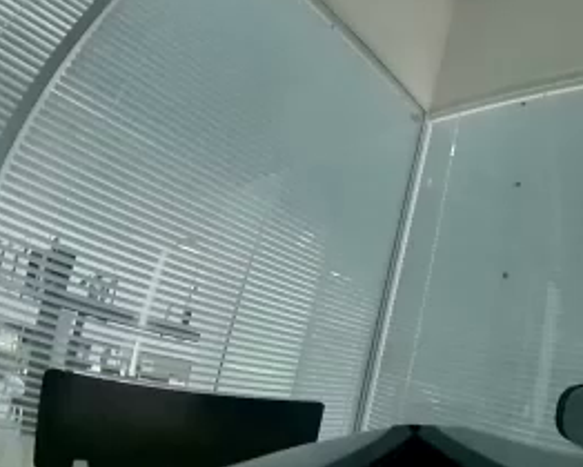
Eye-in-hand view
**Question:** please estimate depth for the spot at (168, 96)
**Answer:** 81.3 cm

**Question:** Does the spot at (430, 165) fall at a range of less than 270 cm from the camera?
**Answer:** yes

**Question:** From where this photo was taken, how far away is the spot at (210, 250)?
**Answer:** 86.6 cm

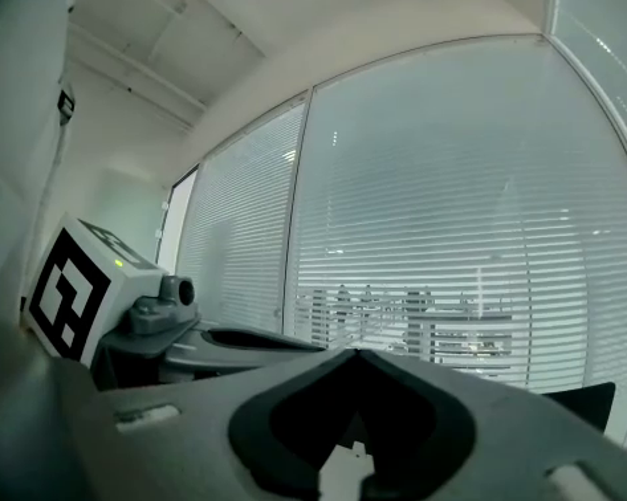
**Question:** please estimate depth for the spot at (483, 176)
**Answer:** 37.3 cm

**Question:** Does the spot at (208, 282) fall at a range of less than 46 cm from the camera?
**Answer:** no

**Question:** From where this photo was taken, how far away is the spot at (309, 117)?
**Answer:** 81.8 cm

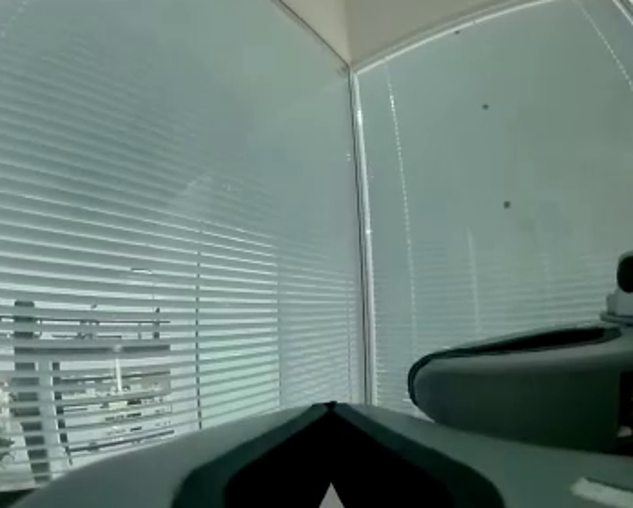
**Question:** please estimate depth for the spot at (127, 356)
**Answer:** 34.5 cm

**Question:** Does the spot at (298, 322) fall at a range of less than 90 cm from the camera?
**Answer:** yes

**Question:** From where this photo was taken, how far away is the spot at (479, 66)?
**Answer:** 74.1 cm

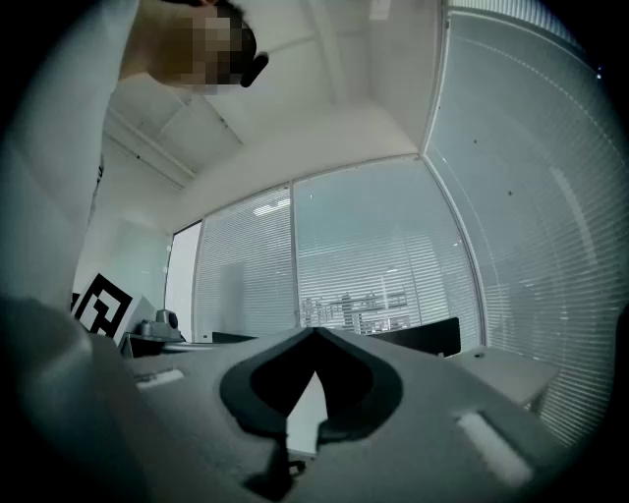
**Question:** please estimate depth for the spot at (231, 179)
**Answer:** 149.4 cm

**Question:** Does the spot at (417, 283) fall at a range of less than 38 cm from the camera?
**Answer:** no

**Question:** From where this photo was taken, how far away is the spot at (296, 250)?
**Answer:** 102.9 cm

